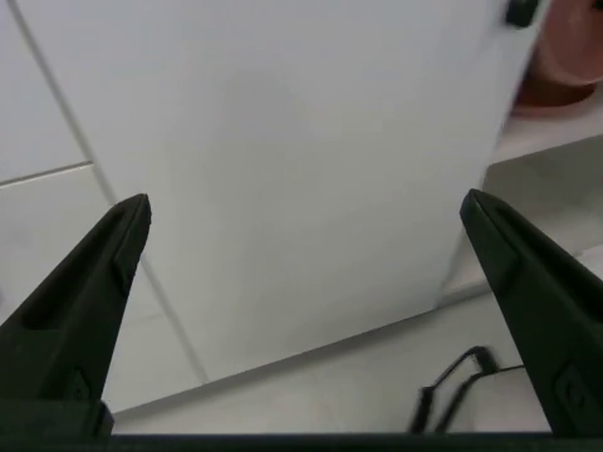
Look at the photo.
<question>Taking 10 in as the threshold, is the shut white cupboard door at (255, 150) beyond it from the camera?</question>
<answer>yes</answer>
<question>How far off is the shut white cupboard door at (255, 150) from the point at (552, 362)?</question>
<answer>The estimated distance from the shut white cupboard door at (255, 150) to the point at (552, 362) is 270 mm.</answer>
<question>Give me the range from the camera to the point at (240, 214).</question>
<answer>Relative to the camera, the point at (240, 214) sits at a depth of 371 mm.</answer>
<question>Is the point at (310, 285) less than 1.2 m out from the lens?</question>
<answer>yes</answer>
